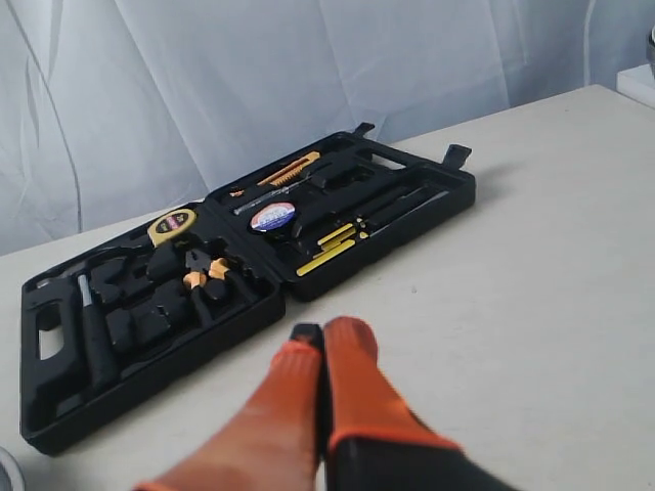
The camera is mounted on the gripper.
Determine whether the surface at (195, 216) is positioned at a distance of less than 1 metre from the camera. yes
How do the surface at (233, 110) and the surface at (421, 267) compare, which is closer to the camera? Answer in a sentence. Comparing the surface at (233, 110) and the surface at (421, 267), the smaller distance from the camera belongs to the surface at (421, 267).
how far apart the surface at (421, 267) and the surface at (233, 110)
Report lengths in m. Answer in a sentence. The actual distance between the surface at (421, 267) and the surface at (233, 110) is close to 0.377 metres.
If I'm looking through this camera, how far away is the surface at (25, 79) in m? Tell me briefly. The surface at (25, 79) is at a depth of 0.657 metres.
Can you tell how far the surface at (52, 394) is from the camera in m? Answer in a sentence. From the viewpoint of this photo, the surface at (52, 394) is 0.385 metres away.
